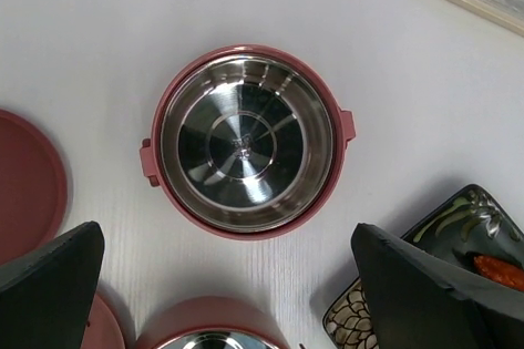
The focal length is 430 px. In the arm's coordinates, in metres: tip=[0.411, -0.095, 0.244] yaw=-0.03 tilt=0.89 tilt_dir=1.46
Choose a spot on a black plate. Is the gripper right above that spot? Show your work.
Black plate: at (470, 225)
Going straight down, the gripper lands at: (208, 208)
Gap right in the picture ≈ 0.233 m
Gap up in the picture ≈ -0.013 m
Picture right, in the arm's axes = (cos(yaw), sin(yaw)) = (cos(-0.03), sin(-0.03)) = (1.000, -0.030)
Picture up, in the arm's axes = (-sin(yaw), cos(yaw)) = (0.030, 1.000)
Move = gap right * picture right + gap up * picture up = 0.233 * (1.000, -0.030) + (-0.013) * (0.030, 1.000) = (0.233, -0.020) m
Goal = tip + move = (0.411, -0.095) + (0.233, -0.020) = (0.644, -0.115) m
Length of the move = sqrt(0.233^2 + (-0.020)^2) = 0.234 m
Lined up (within 0.02 m)? 0.234 >= 0.02, so no
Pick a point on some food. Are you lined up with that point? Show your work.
Food: at (494, 269)
Going straight down, the gripper lands at: (208, 208)
Gap right in the picture ≈ 0.255 m
Gap up in the picture ≈ -0.051 m
Picture right, in the arm's axes = (cos(yaw), sin(yaw)) = (cos(-0.03), sin(-0.03)) = (1.000, -0.030)
Picture up, in the arm's axes = (-sin(yaw), cos(yaw)) = (0.030, 1.000)
Move = gap right * picture right + gap up * picture up = 0.255 * (1.000, -0.030) + (-0.051) * (0.030, 1.000) = (0.253, -0.059) m
Goal = tip + move = (0.411, -0.095) + (0.253, -0.059) = (0.664, -0.154) m
Length of the move = sqrt(0.253^2 + (-0.059)^2) = 0.260 m
Lined up (within 0.02 m)? 0.260 >= 0.02, so no
